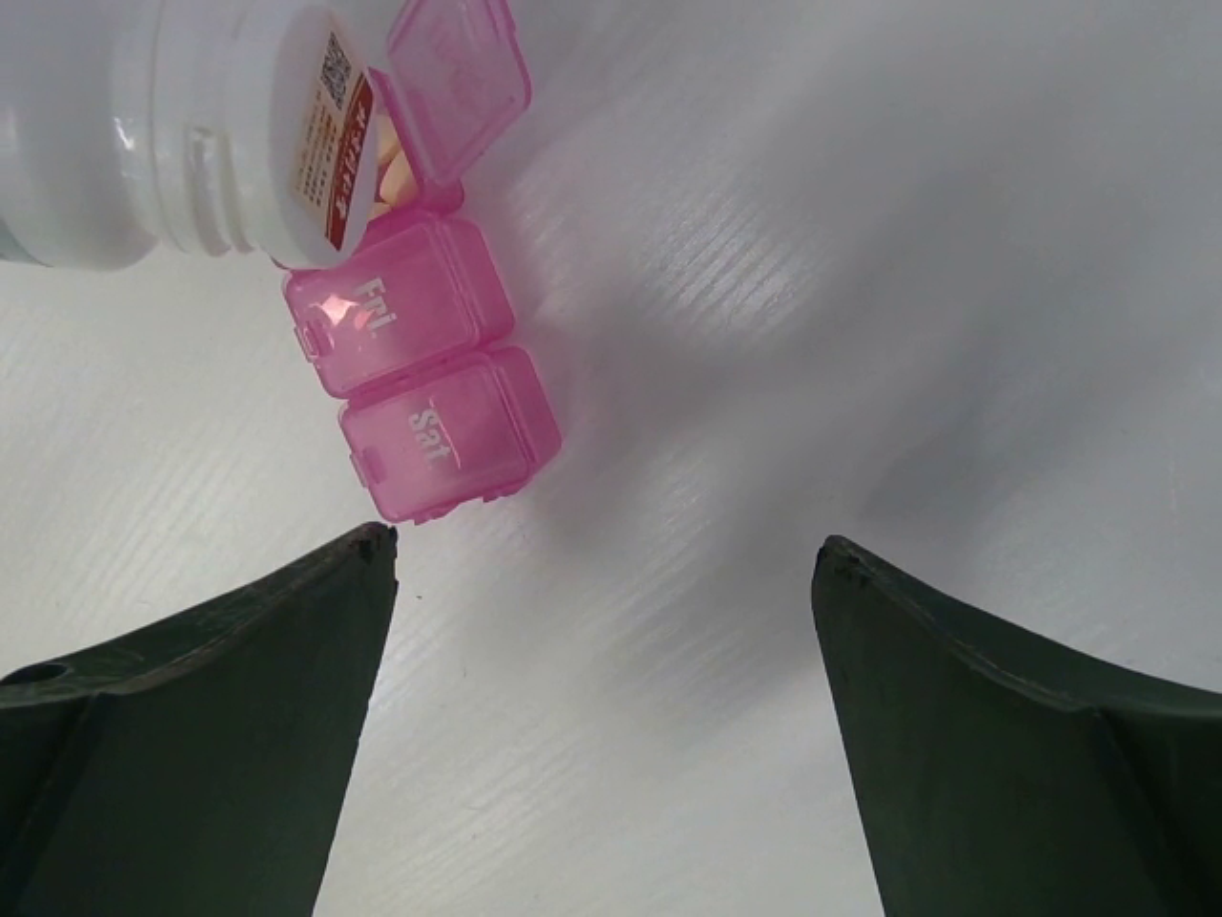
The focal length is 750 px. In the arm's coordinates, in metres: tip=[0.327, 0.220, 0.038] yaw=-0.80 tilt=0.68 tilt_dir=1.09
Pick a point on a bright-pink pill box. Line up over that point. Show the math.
Bright-pink pill box: pixel (447, 421)
Spot straight below the gripper: (624, 516)
Gap right in the image ≈ -0.031 m
Gap up in the image ≈ 0.024 m
Image right, in the arm's axes = (cos(yaw), sin(yaw)) = (cos(-0.80), sin(-0.80)) = (0.697, -0.717)
Image up, in the arm's axes = (-sin(yaw), cos(yaw)) = (0.717, 0.697)
Move = gap right · image right + gap up · image up = -0.031 · (0.697, -0.717) + 0.024 · (0.717, 0.697) = (-0.004, 0.039) m
Goal = tip + move = (0.327, 0.220) + (-0.004, 0.039) = (0.323, 0.259) m
Distance to move = √((-0.004)² + 0.039²) = 0.039 m
Lined up before moving (within 0.02 m)? 0.039 ≥ 0.02, so no
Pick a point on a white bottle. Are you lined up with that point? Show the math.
White bottle: pixel (193, 125)
Spot straight below the gripper: (624, 516)
Gap right in the image ≈ -0.046 m
Gap up in the image ≈ 0.072 m
Image right, in the arm's axes = (cos(yaw), sin(yaw)) = (cos(-0.80), sin(-0.80)) = (0.697, -0.717)
Image up, in the arm's axes = (-sin(yaw), cos(yaw)) = (0.717, 0.697)
Move = gap right · image right + gap up · image up = -0.046 · (0.697, -0.717) + 0.072 · (0.717, 0.697) = (0.020, 0.083) m
Goal = tip + move = (0.327, 0.220) + (0.020, 0.083) = (0.347, 0.303) m
Distance to move = √(0.020² + 0.083²) = 0.085 m
Lined up (within 0.02 m)? 0.085 ≥ 0.02, so no
